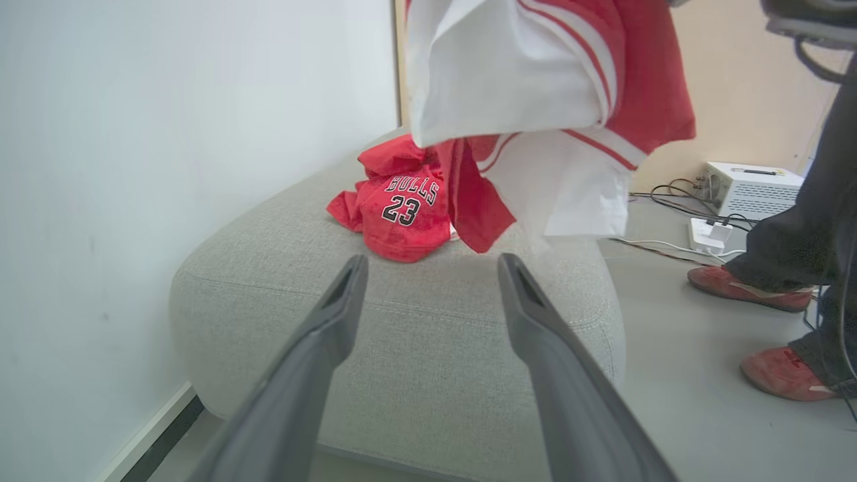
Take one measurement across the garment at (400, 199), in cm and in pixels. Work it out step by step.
Actual span ≈ 12.7 cm
Opposite edges: (366, 169), (446, 240)
Apparent span = √((446 − 366)² + (240 − 169)²) = 107 px
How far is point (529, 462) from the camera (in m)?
0.328
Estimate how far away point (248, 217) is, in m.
0.460
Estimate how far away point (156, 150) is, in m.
0.445
